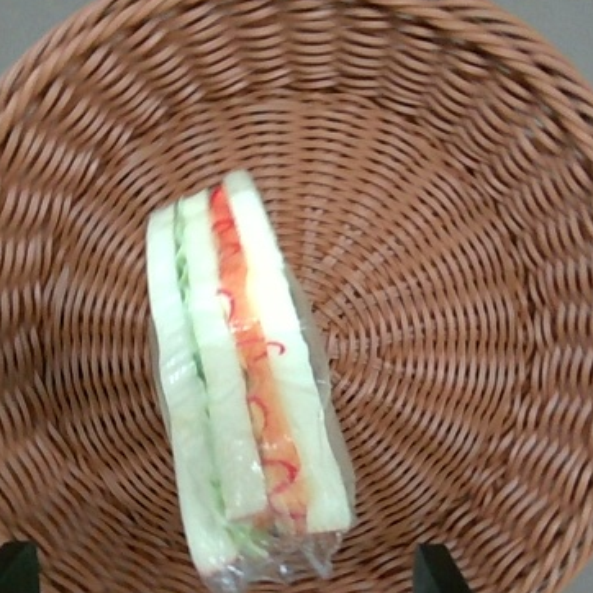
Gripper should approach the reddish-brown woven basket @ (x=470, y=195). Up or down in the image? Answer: Up
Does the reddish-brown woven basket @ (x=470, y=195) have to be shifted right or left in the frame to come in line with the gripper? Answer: Left
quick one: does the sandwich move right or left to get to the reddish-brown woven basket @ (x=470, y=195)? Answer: Right
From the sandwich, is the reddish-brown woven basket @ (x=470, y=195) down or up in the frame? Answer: Up
